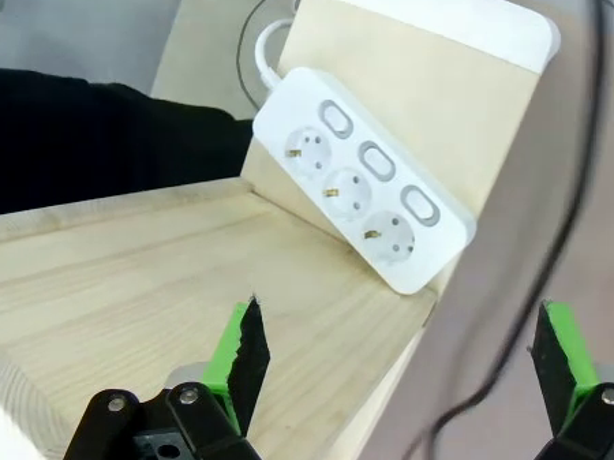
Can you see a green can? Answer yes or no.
no
Find the white three-socket power strip and give the pixel.
(366, 180)
